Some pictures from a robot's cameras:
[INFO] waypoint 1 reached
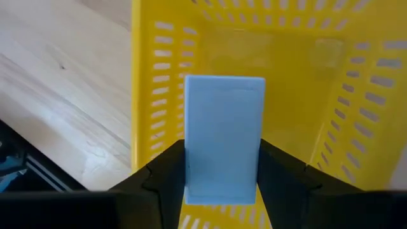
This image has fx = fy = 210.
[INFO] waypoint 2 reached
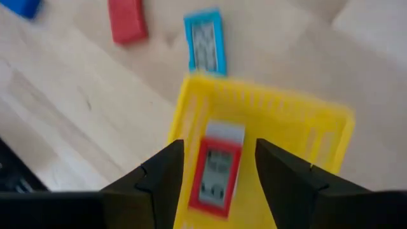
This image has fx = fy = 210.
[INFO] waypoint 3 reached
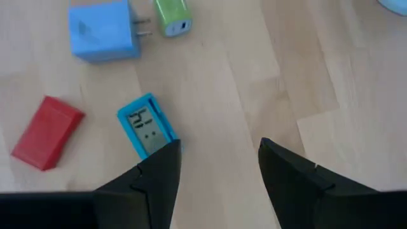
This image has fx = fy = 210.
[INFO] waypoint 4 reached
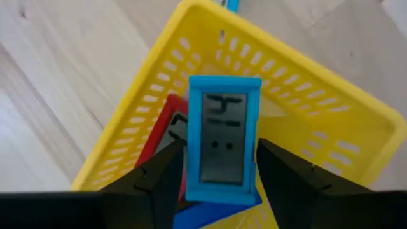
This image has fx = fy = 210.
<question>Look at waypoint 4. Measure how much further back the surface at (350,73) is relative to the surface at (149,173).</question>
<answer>~2.8 inches</answer>
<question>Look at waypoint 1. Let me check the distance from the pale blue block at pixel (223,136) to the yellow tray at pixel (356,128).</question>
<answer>~2.5 inches</answer>
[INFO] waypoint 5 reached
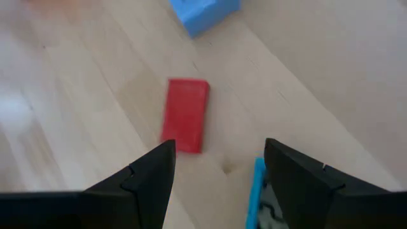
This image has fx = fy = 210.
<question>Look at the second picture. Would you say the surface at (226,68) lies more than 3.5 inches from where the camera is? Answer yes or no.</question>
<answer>Yes</answer>
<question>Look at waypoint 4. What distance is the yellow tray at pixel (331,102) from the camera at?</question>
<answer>~4.0 inches</answer>
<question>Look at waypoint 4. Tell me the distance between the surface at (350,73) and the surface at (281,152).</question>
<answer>~3.8 inches</answer>
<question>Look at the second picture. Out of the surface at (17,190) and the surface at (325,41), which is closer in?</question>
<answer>The surface at (325,41)</answer>
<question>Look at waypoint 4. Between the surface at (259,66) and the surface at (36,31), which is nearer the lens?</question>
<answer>The surface at (259,66)</answer>
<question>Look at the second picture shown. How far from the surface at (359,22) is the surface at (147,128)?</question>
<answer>~8.6 inches</answer>
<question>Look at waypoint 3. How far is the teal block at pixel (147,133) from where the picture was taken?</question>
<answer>~7.6 inches</answer>
